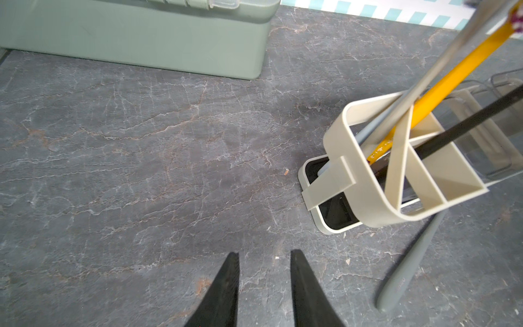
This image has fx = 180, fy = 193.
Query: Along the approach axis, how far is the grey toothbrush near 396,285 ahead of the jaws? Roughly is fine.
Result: Roughly 5 centimeters.
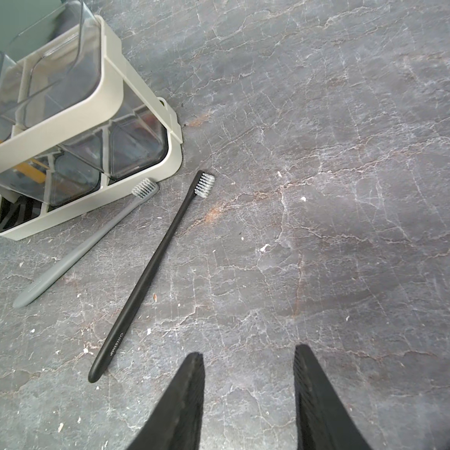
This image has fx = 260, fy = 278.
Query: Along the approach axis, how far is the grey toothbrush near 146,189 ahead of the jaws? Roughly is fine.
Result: Roughly 17 centimeters.
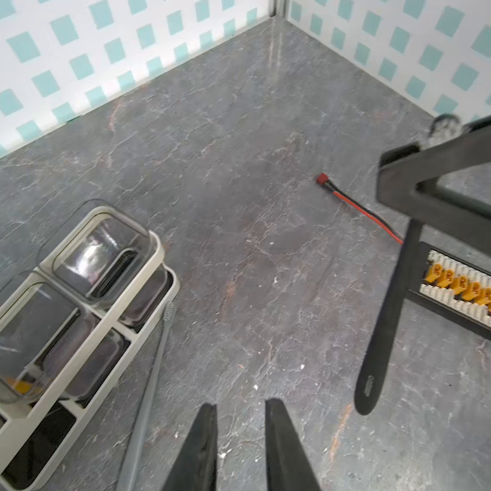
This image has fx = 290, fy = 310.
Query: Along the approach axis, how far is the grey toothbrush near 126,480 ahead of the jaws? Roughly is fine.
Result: Roughly 9 centimeters.
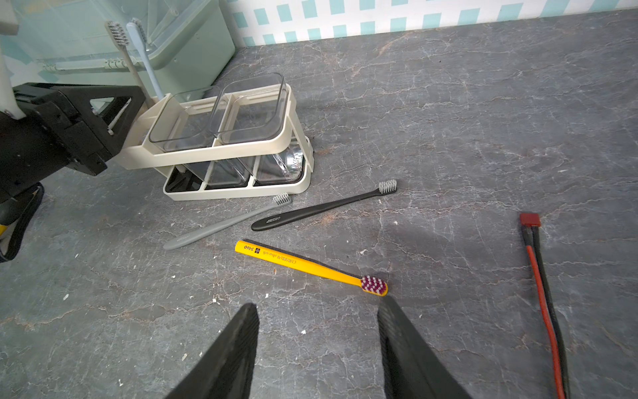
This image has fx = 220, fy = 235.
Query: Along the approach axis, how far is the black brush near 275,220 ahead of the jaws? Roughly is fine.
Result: Roughly 17 centimeters.
